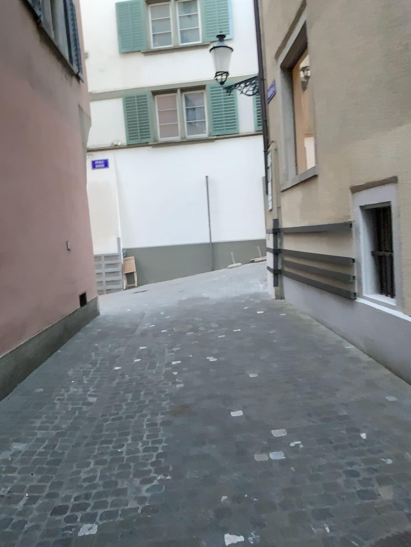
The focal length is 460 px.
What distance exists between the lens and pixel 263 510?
7.50 feet

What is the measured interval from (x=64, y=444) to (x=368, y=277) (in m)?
3.30

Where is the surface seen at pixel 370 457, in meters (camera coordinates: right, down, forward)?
(0.96, 1.10, 2.67)

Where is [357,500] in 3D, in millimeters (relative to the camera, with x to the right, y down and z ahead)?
(759, 1157, 2289)

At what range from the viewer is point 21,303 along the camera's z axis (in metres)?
4.67

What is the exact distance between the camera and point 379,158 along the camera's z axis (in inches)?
158

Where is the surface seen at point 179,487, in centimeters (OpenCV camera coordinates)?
(-14, 122, 256)

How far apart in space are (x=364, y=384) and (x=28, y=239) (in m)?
3.59

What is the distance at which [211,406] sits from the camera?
3688mm

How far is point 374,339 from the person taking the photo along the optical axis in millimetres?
4324

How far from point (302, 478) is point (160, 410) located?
1.49 m

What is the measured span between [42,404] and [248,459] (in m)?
2.04

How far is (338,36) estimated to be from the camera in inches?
185

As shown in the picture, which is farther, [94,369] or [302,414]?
[94,369]

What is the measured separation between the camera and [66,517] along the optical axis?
240 centimetres

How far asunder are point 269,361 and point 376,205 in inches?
73.3

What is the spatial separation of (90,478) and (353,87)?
4035 millimetres

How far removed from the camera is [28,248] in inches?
192

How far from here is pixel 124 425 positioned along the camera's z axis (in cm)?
350
